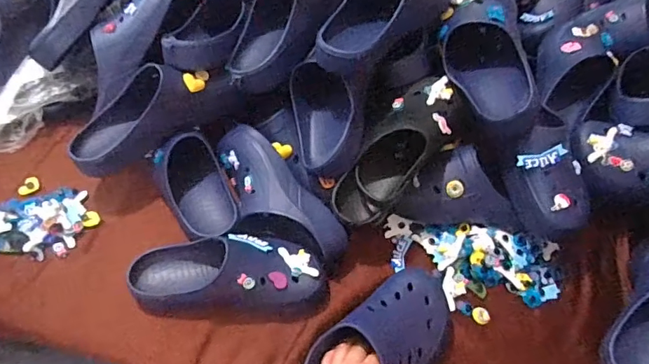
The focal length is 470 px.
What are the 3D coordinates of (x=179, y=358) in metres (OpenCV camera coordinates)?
(-0.192, 0.233, 0.627)

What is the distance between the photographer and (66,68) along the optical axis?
793mm

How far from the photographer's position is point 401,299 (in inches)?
24.26

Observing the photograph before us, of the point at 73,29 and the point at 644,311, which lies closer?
the point at 644,311

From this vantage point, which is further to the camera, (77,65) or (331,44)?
(77,65)

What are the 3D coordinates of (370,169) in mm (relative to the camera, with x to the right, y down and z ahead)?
(65, -18, 672)

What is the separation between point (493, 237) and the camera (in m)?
0.723

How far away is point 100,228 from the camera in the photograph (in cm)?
71.5

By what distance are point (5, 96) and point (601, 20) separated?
107.8 cm

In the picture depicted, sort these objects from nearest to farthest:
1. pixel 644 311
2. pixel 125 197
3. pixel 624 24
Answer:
pixel 644 311, pixel 125 197, pixel 624 24

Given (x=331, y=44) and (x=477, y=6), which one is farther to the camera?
(x=477, y=6)

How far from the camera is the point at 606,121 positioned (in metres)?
0.751

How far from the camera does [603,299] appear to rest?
709 mm

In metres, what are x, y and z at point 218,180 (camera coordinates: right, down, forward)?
(-0.161, -0.003, 0.717)

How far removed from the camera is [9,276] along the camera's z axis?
0.665 metres

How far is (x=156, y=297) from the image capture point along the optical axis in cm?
63.5

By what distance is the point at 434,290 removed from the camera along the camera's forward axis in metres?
0.640

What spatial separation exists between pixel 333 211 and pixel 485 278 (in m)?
0.248

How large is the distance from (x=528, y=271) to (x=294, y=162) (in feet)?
1.268

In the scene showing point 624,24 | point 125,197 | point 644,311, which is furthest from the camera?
point 624,24

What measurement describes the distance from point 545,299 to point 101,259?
654 millimetres

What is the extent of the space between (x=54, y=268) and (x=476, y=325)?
0.607 metres

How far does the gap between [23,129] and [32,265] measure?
25.4 centimetres
